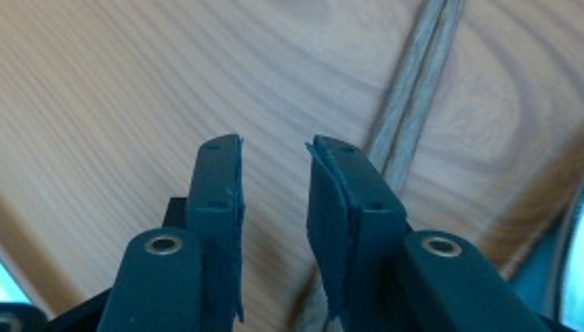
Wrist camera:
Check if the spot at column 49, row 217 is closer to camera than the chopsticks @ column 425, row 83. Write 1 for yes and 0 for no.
1
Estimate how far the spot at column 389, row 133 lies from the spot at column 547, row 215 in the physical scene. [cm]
4.7 cm.
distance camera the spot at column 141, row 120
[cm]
13.4 cm.
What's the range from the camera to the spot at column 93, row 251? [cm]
12.1 cm.
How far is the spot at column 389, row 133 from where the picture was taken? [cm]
14.2 cm.
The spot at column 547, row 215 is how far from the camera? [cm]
13.2 cm.
